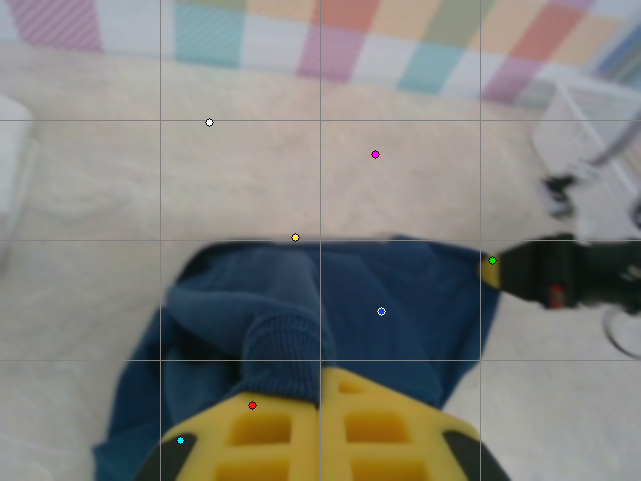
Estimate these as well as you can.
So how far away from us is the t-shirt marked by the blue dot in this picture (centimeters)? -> 38
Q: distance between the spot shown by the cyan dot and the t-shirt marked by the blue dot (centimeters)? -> 34
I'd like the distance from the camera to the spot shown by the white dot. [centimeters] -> 49
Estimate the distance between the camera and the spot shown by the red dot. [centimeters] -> 7
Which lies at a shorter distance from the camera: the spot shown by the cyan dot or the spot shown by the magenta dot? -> spot shown by the cyan dot
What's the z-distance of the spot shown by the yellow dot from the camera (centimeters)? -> 43
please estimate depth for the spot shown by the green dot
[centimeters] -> 40
